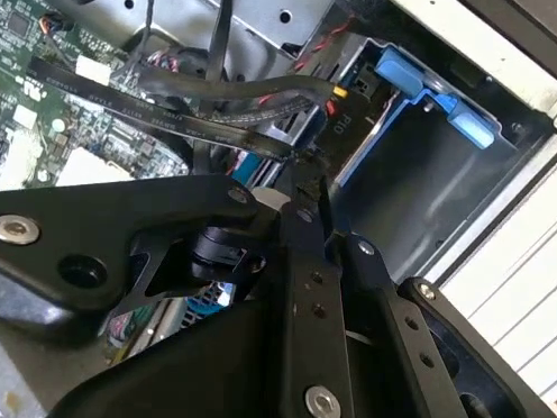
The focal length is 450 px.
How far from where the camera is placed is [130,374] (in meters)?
0.064

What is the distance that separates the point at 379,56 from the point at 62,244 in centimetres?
12.1

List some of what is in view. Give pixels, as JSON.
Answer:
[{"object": "flat black disk wire", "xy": [166, 115]}]

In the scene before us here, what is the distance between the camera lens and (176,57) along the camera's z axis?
27.0 centimetres

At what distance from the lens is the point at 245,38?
28.3 cm

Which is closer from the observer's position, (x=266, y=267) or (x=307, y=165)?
(x=266, y=267)

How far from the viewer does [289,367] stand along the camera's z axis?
67mm

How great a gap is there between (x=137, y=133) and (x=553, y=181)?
0.303 m

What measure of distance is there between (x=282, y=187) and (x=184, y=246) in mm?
44

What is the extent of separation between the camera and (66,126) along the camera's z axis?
0.299 meters

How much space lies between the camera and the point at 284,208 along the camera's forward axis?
0.382 feet

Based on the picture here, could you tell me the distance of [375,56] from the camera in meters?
0.152

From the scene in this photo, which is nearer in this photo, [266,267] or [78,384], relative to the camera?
[78,384]

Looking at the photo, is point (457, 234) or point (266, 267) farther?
point (457, 234)

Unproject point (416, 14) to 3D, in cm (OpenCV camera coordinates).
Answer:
(4.0, -5.7, 12.8)

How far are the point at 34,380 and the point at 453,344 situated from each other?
8.5 centimetres

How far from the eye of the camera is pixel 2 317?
66mm

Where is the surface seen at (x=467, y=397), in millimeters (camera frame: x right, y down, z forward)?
(42, 42, 96)
